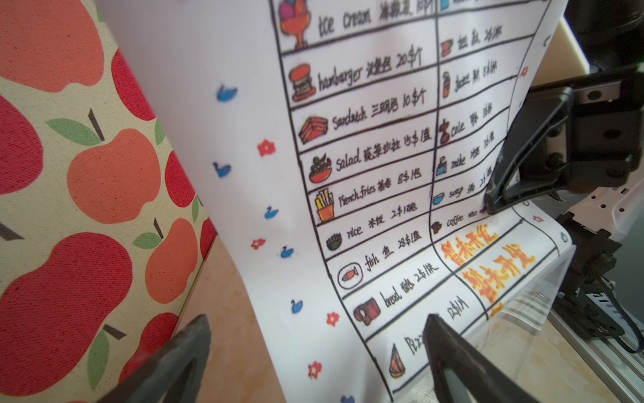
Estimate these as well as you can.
Getting the TCP in line with the menu at pixel (336, 112) takes 7 mm to the right and 77 mm up.
The approach-axis offset between the TCP and the menu at pixel (336, 112) is 21 mm.
